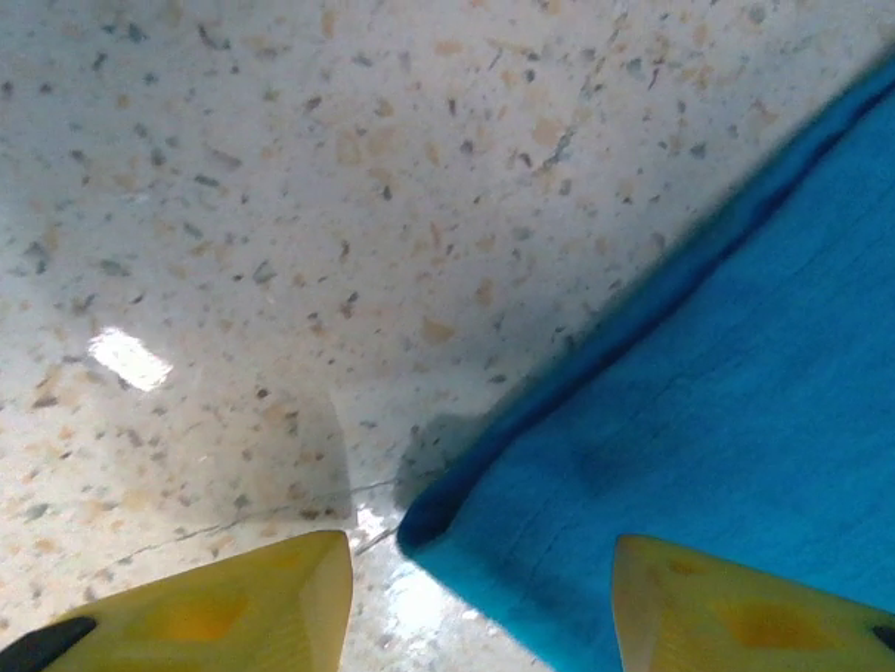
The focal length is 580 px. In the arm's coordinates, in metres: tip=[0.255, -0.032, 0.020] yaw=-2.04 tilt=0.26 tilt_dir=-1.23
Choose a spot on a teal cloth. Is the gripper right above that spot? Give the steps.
Teal cloth: at (749, 417)
Spot straight below the gripper: (471, 533)
Error right in the picture ~ 0.051 m
Error up in the picture ~ 0.018 m
Picture right, in the arm's axes = (cos(yaw), sin(yaw)) = (cos(-2.04), sin(-2.04)) = (-0.452, -0.892)
Picture up, in the arm's axes = (-sin(yaw), cos(yaw)) = (0.892, -0.452)
Move = error right * picture right + error up * picture up = 0.051 * (-0.452, -0.892) + 0.018 * (0.892, -0.452) = (-0.007, -0.054) m
New position = tip + move = (0.255, -0.032) + (-0.007, -0.054) = (0.248, -0.086) m
Length of the move = sqrt((-0.007)**2 + (-0.054)**2) = 0.054 m
Lined up (within 0.02 m)? 0.054 >= 0.02, so no
